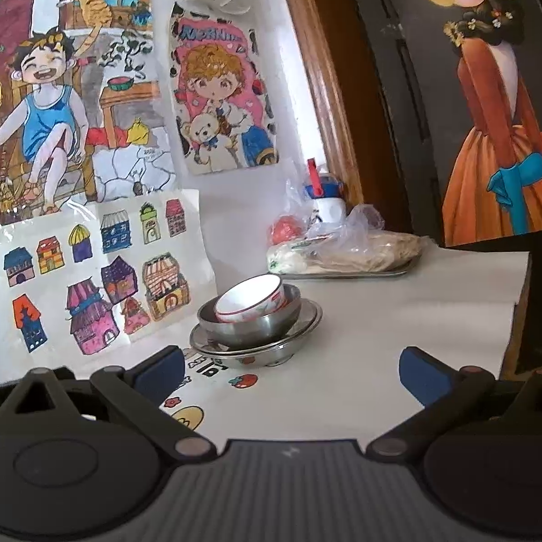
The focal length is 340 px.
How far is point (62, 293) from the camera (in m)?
0.416
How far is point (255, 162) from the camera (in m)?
0.708
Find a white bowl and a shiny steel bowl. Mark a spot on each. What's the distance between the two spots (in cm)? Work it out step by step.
White bowl: at (256, 297), depth ≈ 38.7 cm
Shiny steel bowl: at (268, 328), depth ≈ 36.3 cm
Gap across the image ≈ 3.6 cm
Depth gap = 38.7 - 36.3 = 2.4 cm
Distance = √(gap across the image² + depth gap²) = √(3.6² + 2.4²) = 4.3 cm
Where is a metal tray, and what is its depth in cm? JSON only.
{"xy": [409, 264], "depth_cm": 55.1}
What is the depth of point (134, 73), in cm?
48.1
